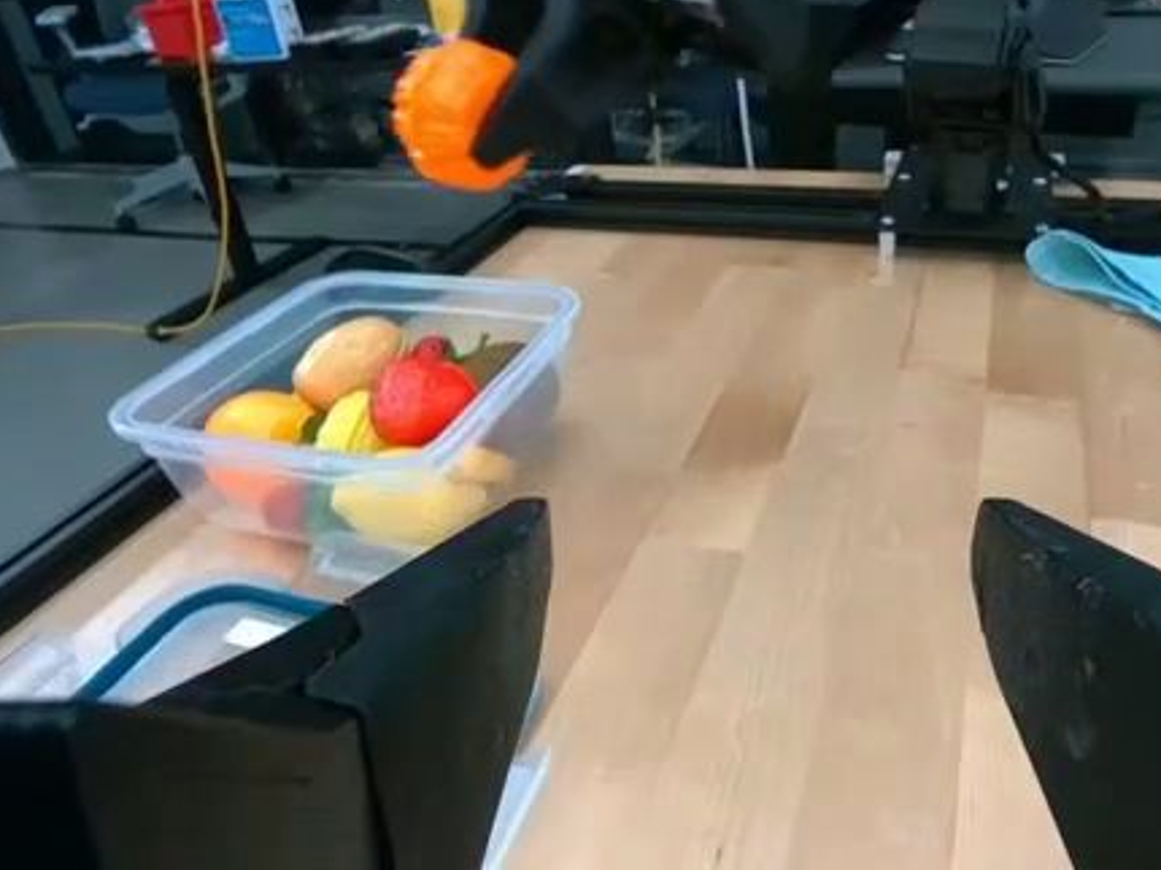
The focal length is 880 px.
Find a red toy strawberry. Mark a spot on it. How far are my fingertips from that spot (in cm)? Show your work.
Where the fingertips would meet: pixel (769, 545), depth ≈ 11.0 cm
Red toy strawberry: pixel (425, 387), depth ≈ 37.8 cm
Ahead = object depth − fingertip depth = 37.8 − 11.0 = 26.8 cm
Right of the fingertips ≈ -12.4 cm
Down from the fingertips ≈ -2.1 cm
Straight-line distance = √(ahead² + right² + down²) = √(26.8² + (-12.4)² + (-2.1)²) = 29.6 cm
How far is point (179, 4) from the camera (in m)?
2.129
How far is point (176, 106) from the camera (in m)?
2.623
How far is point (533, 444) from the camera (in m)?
0.442
